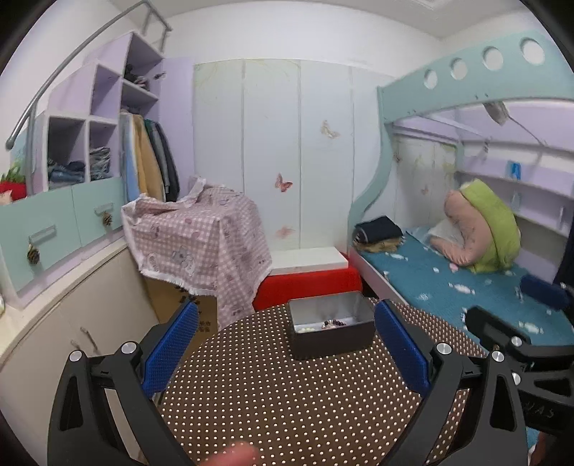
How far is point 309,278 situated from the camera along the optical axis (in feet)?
4.505

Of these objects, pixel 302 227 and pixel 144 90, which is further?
pixel 302 227

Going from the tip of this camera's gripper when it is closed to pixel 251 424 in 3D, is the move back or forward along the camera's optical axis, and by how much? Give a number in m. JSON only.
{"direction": "forward", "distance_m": 0.090}

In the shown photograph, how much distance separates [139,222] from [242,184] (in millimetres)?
831

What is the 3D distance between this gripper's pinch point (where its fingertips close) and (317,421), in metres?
0.233

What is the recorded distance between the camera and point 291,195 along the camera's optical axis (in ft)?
5.184

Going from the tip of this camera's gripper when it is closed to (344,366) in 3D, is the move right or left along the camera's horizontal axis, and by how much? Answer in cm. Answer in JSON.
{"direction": "right", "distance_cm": 9.2}

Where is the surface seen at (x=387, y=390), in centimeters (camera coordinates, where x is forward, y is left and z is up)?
(25.6, -15.1, -22.8)

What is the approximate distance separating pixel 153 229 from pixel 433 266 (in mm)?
1552

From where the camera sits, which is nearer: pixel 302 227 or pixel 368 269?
pixel 368 269

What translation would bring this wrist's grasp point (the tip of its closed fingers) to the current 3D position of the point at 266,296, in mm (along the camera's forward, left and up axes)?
(1237, 142, -316)

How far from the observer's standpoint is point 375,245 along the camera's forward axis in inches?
56.98

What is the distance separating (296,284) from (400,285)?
24.96 inches

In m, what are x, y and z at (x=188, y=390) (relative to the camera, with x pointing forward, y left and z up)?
(0.265, 0.157, -0.237)

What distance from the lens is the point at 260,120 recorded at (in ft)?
4.535

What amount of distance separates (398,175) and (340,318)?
1.560 m

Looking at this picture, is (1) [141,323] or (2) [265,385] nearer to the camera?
(2) [265,385]

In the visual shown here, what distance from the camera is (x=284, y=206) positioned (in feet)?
5.250

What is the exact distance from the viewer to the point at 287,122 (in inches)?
55.33

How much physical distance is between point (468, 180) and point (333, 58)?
5.164 feet

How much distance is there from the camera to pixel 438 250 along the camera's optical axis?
1386mm

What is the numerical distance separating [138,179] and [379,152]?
163.8cm

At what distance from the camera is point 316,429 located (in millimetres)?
212

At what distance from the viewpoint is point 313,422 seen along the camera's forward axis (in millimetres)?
223

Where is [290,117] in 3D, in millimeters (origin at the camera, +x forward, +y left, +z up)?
(1396, -13, 871)

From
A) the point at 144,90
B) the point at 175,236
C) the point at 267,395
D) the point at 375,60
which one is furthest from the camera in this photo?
the point at 375,60

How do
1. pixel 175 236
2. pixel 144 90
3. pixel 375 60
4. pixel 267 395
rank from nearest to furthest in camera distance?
pixel 267 395 → pixel 175 236 → pixel 144 90 → pixel 375 60
